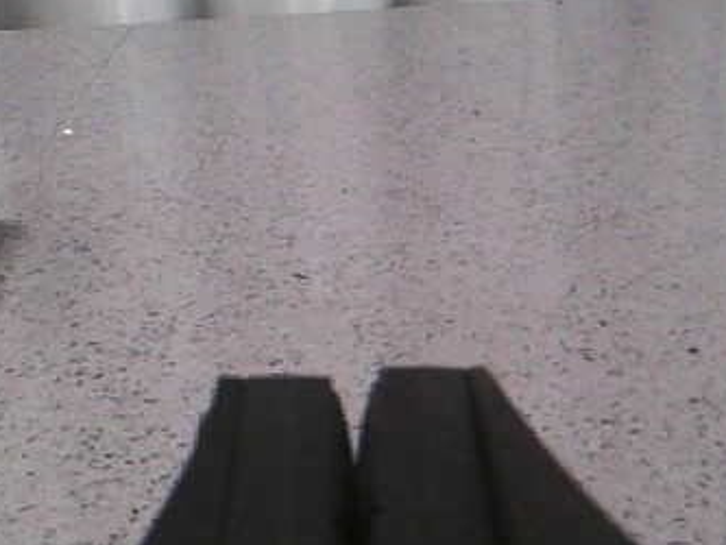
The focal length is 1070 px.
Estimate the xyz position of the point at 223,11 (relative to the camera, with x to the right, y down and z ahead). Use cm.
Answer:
(-9.3, -17.4, 70.1)

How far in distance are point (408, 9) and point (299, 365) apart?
0.412 meters

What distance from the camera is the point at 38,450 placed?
0.287m

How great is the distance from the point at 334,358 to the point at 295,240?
8.0 cm

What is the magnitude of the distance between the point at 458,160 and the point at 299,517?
371mm

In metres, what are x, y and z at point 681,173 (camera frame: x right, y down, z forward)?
(0.125, -0.039, 0.424)

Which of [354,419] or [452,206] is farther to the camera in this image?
[452,206]

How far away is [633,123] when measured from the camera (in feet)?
1.558

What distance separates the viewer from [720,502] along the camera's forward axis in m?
0.259

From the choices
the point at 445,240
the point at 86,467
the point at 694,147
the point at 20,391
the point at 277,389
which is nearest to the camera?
the point at 277,389

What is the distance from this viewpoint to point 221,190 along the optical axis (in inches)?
17.04

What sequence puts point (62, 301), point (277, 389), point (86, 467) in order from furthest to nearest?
point (62, 301) → point (86, 467) → point (277, 389)

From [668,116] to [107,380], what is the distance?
0.287 m

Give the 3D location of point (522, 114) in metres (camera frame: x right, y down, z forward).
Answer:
(0.074, -0.073, 0.494)

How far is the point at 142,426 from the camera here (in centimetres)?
29.5

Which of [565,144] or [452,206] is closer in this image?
[452,206]

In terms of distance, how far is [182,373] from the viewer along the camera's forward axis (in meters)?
0.316

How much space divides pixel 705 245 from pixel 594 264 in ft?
0.133

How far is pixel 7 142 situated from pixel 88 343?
199 mm

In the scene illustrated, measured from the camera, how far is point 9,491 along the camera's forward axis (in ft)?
0.898

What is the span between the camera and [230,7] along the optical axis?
70.2cm

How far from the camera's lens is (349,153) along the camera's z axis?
46.2 cm
